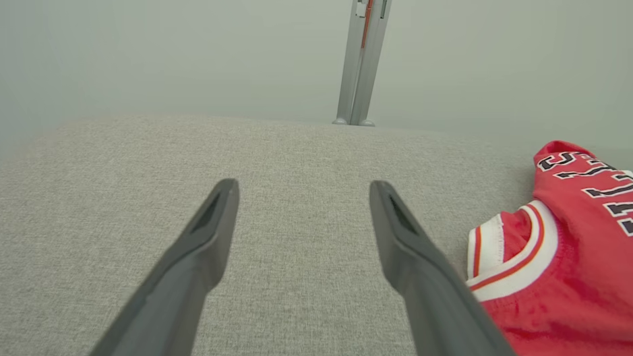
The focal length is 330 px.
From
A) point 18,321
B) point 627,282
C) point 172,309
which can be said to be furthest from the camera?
point 627,282

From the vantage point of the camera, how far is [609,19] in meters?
0.711

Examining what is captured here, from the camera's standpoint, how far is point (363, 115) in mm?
791

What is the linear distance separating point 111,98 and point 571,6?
100.6 centimetres

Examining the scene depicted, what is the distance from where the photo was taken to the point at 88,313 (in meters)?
0.187

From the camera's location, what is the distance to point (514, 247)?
22.4 cm

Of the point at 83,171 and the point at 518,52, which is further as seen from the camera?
the point at 518,52

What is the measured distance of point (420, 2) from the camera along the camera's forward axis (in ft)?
2.169

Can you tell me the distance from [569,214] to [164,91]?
732 mm

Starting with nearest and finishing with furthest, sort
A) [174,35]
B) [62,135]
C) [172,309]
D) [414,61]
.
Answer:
[172,309] → [62,135] → [174,35] → [414,61]

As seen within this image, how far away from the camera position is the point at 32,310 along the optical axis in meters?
0.184

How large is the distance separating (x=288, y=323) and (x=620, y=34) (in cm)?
95.9

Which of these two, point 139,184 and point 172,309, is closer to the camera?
point 172,309

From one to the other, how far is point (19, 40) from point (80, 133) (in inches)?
18.32

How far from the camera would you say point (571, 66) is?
0.763 meters

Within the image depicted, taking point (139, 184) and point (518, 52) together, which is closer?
point (139, 184)

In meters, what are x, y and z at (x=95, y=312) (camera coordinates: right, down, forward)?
(-0.133, 0.081, 0.188)

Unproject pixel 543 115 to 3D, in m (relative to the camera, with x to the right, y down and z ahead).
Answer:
(0.556, -0.154, 0.829)

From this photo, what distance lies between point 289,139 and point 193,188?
140 mm

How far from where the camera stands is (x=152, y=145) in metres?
0.349

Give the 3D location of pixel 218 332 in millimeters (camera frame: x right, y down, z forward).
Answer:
(-57, 89, 188)

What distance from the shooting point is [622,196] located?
25.6 cm

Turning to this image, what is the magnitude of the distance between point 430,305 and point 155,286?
0.186 feet
